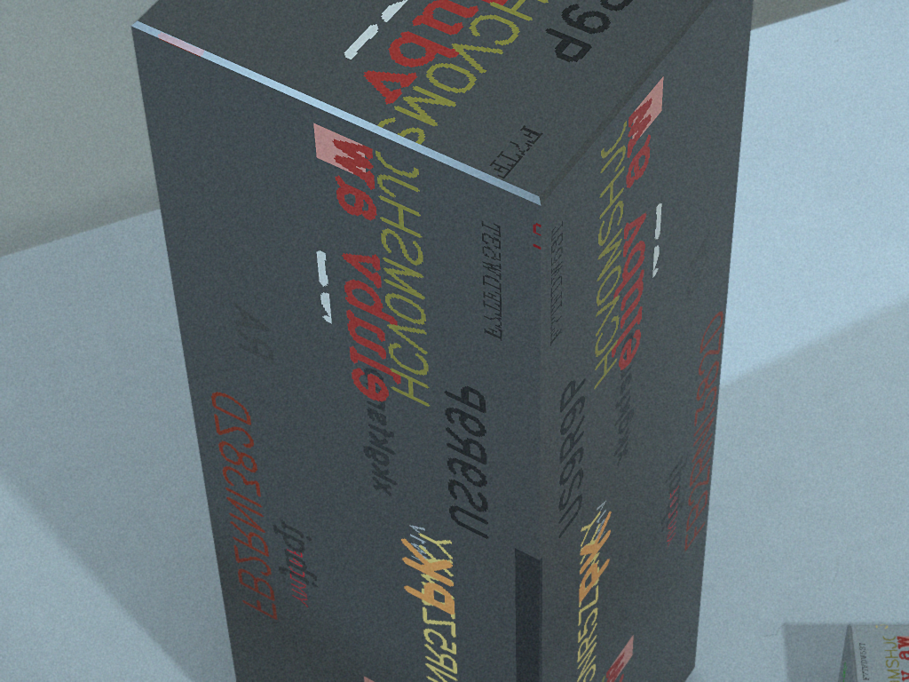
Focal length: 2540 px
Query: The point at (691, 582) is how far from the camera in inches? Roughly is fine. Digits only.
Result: 21
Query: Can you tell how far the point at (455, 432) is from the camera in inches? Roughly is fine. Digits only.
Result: 17
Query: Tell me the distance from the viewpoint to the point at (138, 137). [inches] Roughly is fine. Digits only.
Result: 42
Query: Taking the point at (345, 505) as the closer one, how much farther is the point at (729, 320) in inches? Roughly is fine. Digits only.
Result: 7
